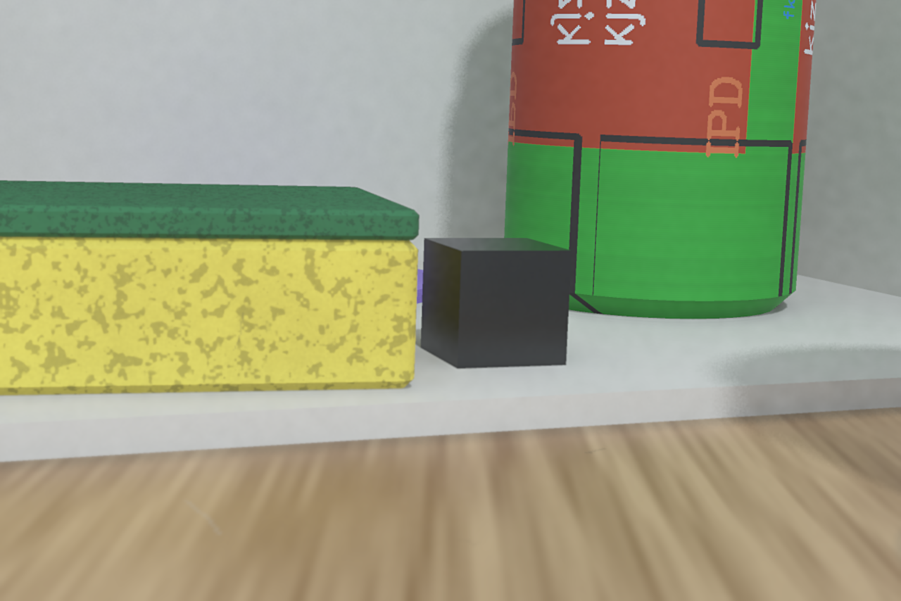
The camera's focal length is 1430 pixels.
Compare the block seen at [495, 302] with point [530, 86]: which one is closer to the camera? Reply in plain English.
The block seen at [495, 302], by the look of it.
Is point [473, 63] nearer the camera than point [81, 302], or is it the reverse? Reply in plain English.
point [81, 302]
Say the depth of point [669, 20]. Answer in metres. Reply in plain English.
Maybe 0.381 m.
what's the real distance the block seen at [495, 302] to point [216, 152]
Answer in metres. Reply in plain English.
About 0.196 m, straight-line.
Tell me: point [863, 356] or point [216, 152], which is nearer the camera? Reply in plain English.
Point [863, 356], I think.
